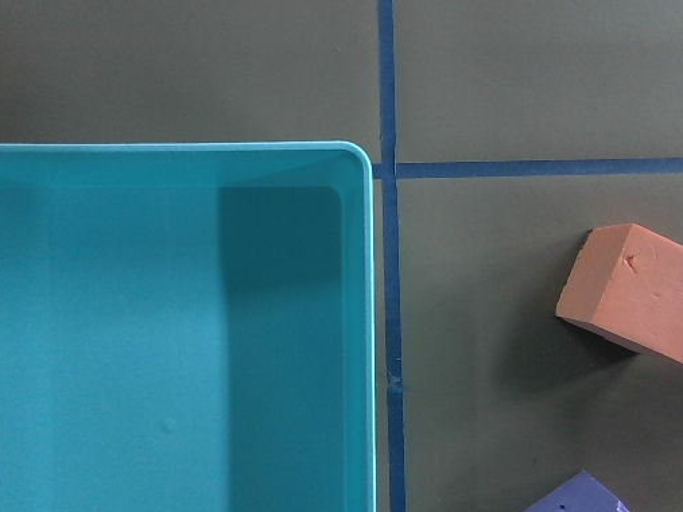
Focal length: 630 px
- Determine whether the point at x=14, y=310 is positioned at a distance of less than 0.5 m from the camera. Return a boolean.
= true
- Depth to the point at x=648, y=46, please. (Unit: meters) No need to be exact. Digits only.
= 0.41
- How far does the camera sit from the point at x=70, y=340 in meters? No need to be exact. Digits only.
= 0.39
